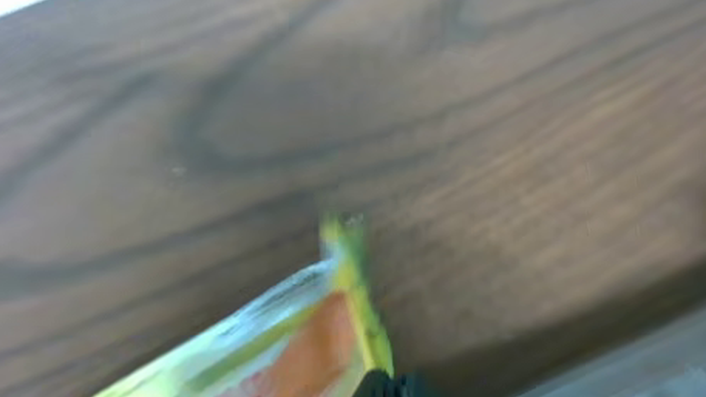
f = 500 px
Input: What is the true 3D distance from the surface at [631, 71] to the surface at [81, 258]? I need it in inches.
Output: Just about 8.2 in.
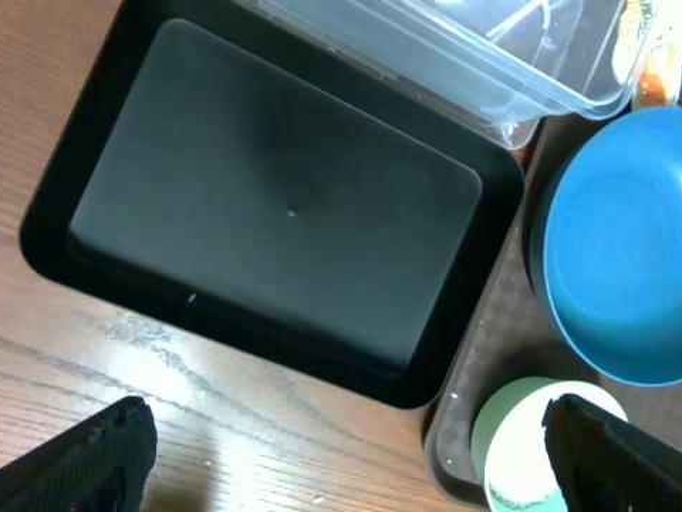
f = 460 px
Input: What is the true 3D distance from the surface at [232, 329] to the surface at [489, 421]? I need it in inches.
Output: Just about 7.7 in.
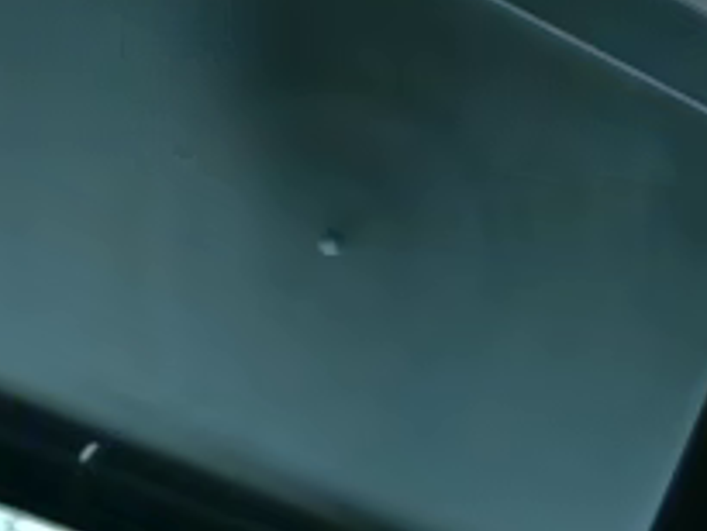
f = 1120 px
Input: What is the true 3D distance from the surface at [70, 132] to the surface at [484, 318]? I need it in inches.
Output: Just about 4.9 in.
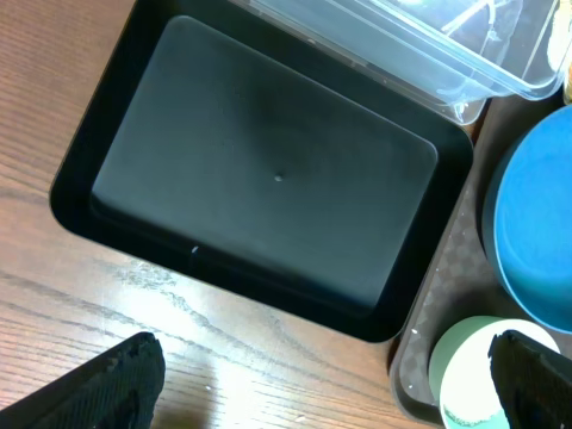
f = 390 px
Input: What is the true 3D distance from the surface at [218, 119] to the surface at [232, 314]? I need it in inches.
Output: Just about 6.2 in.
